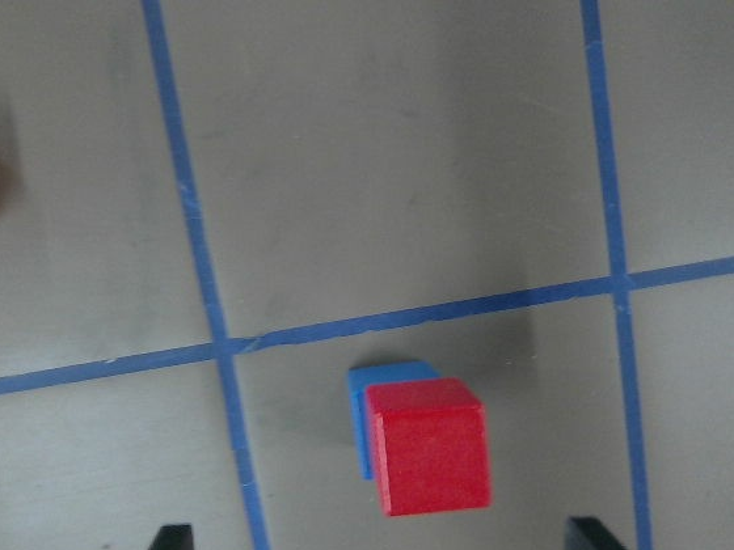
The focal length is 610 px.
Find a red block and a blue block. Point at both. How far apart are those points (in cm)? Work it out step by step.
Red block: pixel (425, 422), depth ≈ 25.9 cm
Blue block: pixel (401, 372), depth ≈ 33.4 cm
Gap across the image ≈ 1.4 cm
Depth gap = 33.4 - 25.9 = 7.5 cm
Straight-line distance = √(gap across the image² + depth gap²) = √(1.4² + 7.5²) = 7.6 cm
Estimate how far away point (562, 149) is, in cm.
34.1
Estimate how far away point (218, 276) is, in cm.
34.5
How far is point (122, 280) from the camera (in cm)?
34.4
